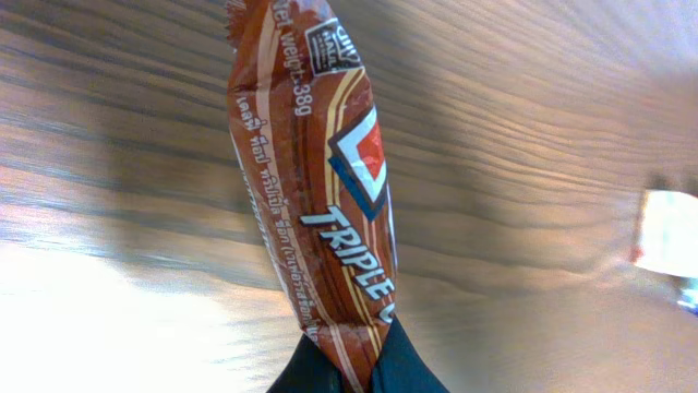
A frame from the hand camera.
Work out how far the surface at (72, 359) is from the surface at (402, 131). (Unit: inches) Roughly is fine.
6 in
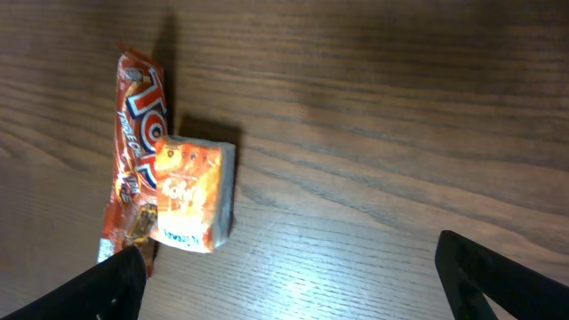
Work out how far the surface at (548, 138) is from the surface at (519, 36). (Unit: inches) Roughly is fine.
2 in
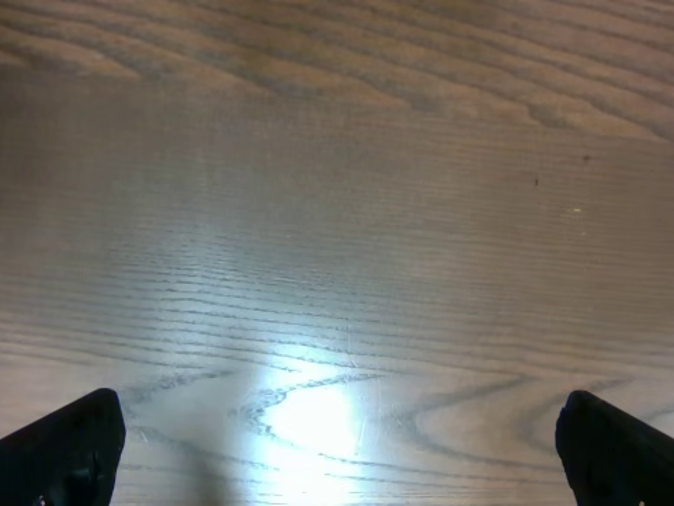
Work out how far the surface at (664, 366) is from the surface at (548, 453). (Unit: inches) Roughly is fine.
5 in
